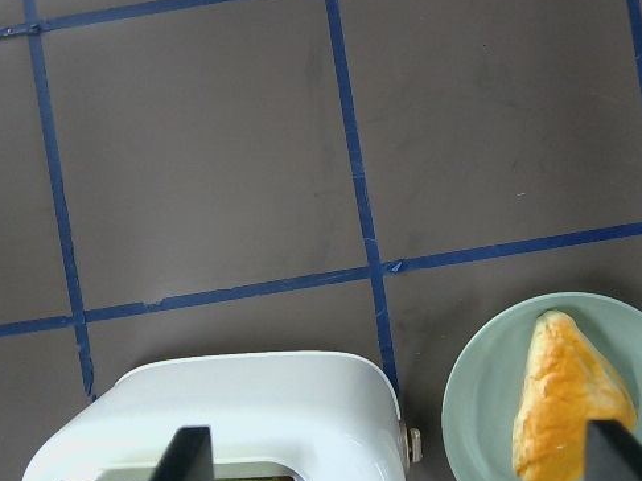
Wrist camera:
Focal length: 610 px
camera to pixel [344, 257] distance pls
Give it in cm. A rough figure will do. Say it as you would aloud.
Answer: Fifty centimetres.
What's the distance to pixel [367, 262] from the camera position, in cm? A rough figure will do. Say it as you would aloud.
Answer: Fifty centimetres.
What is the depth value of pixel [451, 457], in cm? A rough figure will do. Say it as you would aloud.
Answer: Forty-eight centimetres.
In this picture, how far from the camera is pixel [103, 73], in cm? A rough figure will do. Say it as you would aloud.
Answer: Fifty centimetres.
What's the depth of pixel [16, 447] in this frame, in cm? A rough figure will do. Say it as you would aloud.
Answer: Fifty-three centimetres.
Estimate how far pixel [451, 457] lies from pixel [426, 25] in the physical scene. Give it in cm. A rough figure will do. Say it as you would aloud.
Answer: Thirty-four centimetres.
